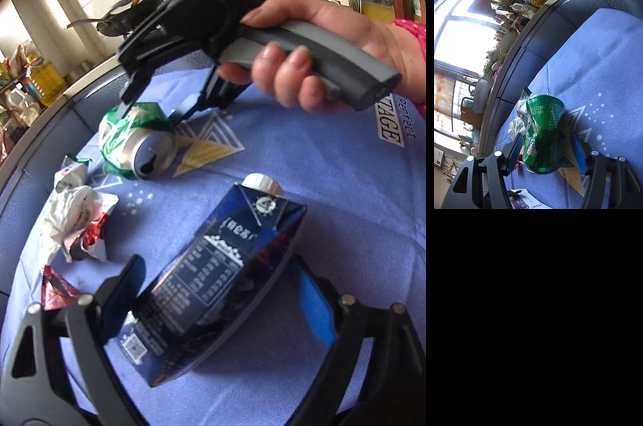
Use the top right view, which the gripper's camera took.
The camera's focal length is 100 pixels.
Prompt: i need the depth for the cloth near (618, 72)
Round it. Don't use digits.
Response: three inches

Prompt: I want the one farther from the camera, the surface at (506, 131) or the can near (544, 133).
Response: the surface at (506, 131)

Prompt: Of the surface at (513, 66) and the surface at (556, 55), which one is farther from the camera?
Response: the surface at (513, 66)

Prompt: How much farther away does the surface at (529, 45) sit than the surface at (550, 125)? Round it. Don't use digits.
Response: eighteen inches

Prompt: From the camera, how far is the surface at (542, 52)? Round it. Don't use digits.
Response: twenty-three inches

